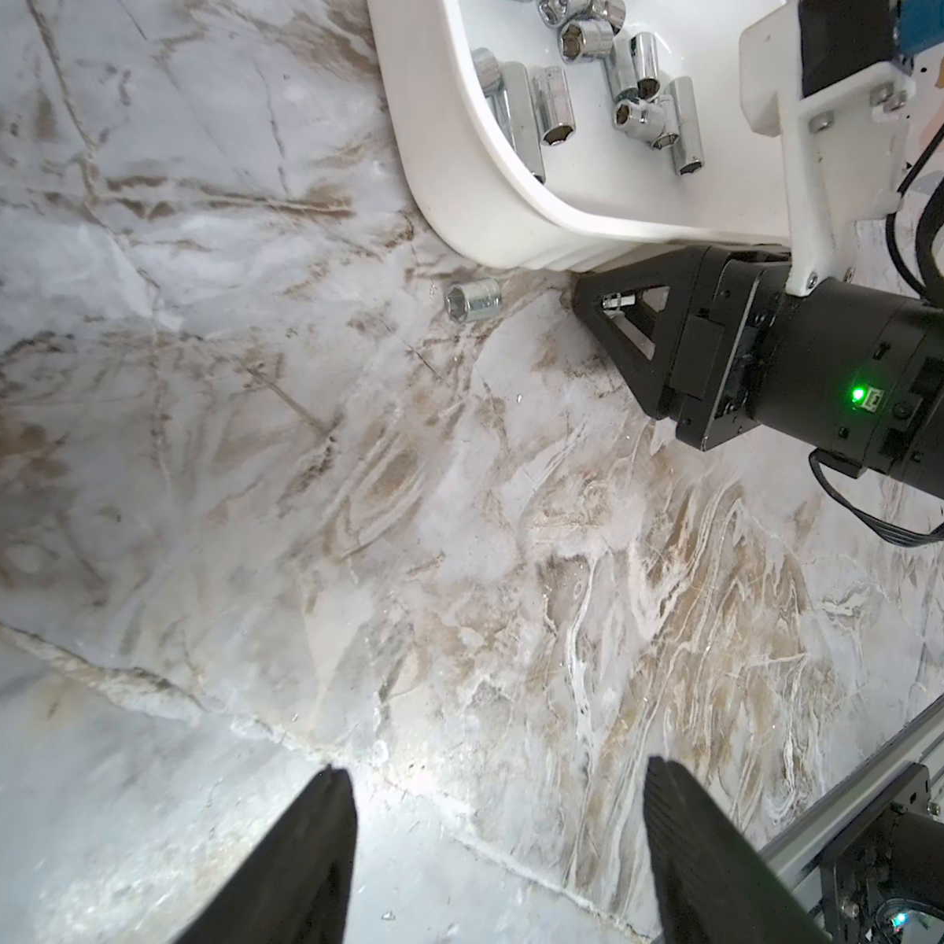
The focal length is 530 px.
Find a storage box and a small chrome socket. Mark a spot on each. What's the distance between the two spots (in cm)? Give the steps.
Storage box: at (451, 164), depth ≈ 17.8 cm
Small chrome socket: at (473, 300), depth ≈ 21.8 cm
Difference across the image ≈ 3.0 cm
Depth difference = 21.8 − 17.8 = 4.0 cm
Total distance = √(difference across the image² + depth difference²) = √(3.0² + 4.0²) = 5.0 cm
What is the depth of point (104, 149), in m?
0.159
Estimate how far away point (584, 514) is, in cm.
26.4
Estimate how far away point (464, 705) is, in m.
0.217
